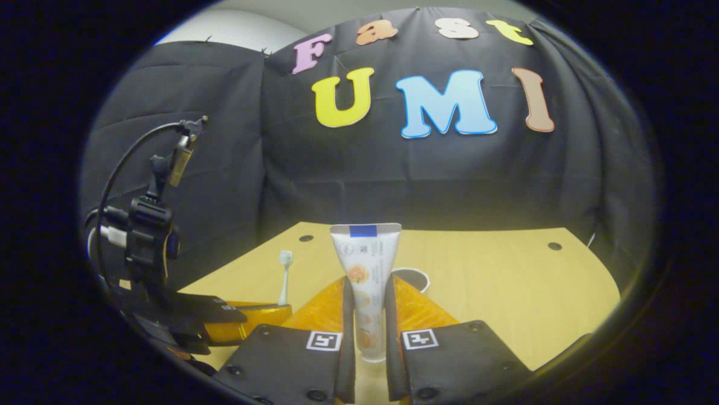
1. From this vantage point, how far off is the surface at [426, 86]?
580 millimetres
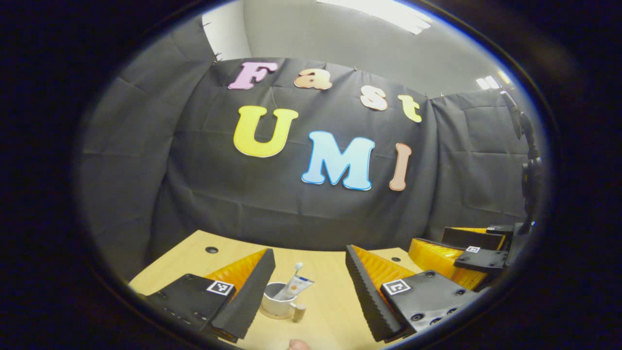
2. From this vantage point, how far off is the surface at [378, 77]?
1002 millimetres
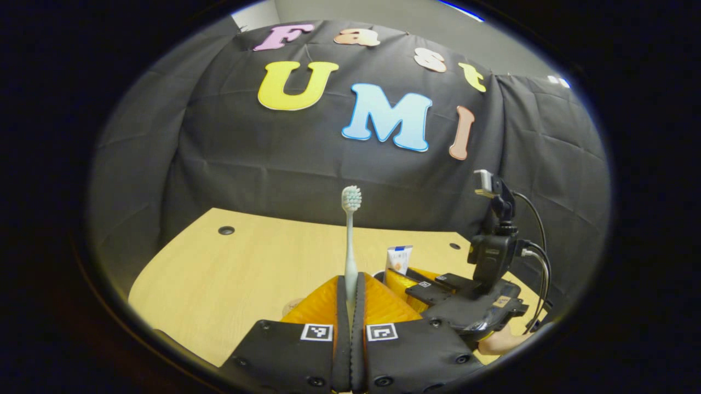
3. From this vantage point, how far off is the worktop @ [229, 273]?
299 millimetres
